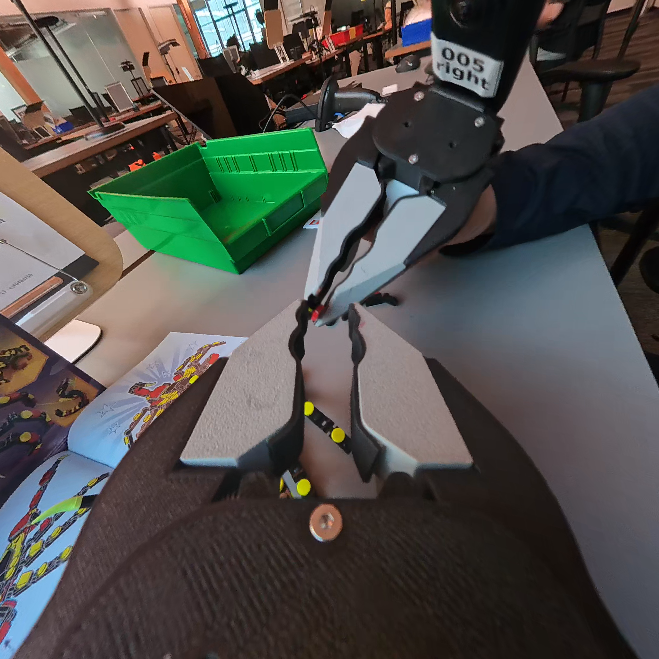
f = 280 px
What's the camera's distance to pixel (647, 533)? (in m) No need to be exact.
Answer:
That's 0.12 meters.
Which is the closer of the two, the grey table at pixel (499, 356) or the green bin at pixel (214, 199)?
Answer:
The grey table sits closer.
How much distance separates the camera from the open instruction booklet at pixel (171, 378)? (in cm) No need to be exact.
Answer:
It's roughly 25 centimeters from the lens.
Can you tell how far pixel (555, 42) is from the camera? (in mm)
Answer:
It's 1634 millimeters away.
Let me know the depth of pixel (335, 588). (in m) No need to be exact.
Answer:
Close to 0.04 meters.
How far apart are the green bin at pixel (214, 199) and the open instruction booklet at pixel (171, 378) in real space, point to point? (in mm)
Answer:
That's roughly 446 millimeters.
